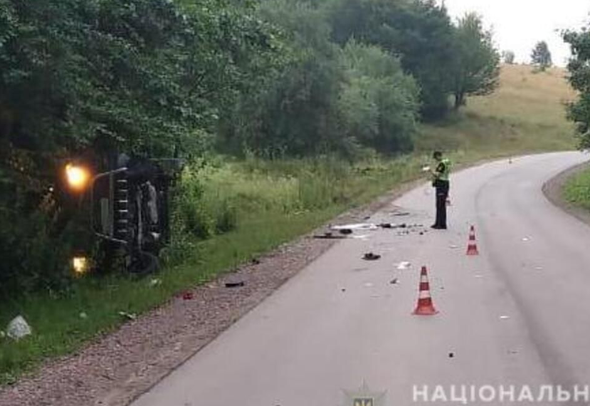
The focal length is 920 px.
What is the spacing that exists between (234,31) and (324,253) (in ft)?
16.5

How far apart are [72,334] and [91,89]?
4.50 m

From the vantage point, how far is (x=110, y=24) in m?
14.9

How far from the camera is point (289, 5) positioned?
66809mm

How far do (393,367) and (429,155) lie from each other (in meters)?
65.2

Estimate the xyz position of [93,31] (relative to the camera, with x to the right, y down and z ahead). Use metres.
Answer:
(-3.08, -2.63, 13.84)

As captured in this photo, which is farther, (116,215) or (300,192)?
(300,192)

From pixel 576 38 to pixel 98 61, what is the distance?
20969mm

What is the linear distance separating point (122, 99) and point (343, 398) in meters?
8.93

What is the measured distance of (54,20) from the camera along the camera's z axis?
12.3 m

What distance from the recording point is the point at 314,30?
6541cm

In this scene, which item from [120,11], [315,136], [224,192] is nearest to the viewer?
[120,11]

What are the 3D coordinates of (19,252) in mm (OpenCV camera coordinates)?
(-4205, 761, 13817)

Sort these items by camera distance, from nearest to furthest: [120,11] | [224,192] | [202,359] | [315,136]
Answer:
[202,359]
[120,11]
[224,192]
[315,136]

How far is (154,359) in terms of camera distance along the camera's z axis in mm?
9097

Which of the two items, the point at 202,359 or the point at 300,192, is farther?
the point at 300,192

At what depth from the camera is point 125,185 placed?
49.7 feet

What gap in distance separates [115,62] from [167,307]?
4.34 meters

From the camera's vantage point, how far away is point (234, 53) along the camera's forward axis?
17907mm

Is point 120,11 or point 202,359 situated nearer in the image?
point 202,359

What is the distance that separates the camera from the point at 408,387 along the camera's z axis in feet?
24.6

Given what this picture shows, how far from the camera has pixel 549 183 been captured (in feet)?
146

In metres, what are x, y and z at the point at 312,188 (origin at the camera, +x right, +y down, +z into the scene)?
(0.70, -0.59, 36.58)
